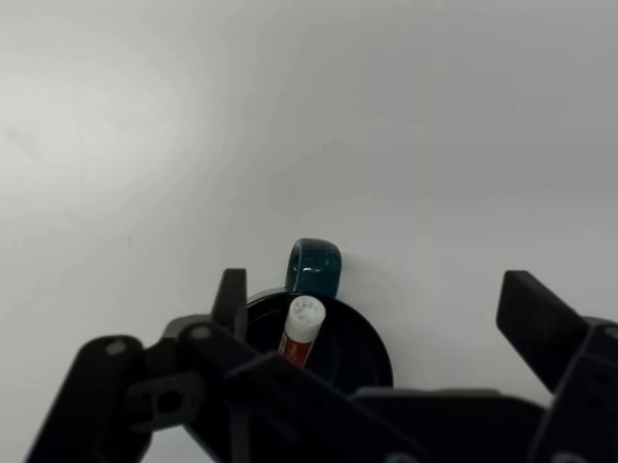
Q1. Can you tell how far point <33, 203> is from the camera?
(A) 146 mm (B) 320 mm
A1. B

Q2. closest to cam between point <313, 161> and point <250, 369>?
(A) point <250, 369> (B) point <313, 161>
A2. A

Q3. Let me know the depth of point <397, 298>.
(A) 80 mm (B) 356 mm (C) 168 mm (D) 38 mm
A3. B

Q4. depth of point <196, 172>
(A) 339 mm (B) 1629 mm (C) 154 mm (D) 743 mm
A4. A

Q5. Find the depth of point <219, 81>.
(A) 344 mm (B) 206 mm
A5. A

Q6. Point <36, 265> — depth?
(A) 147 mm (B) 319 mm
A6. B

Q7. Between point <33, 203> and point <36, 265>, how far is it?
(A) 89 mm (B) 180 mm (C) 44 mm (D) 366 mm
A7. C

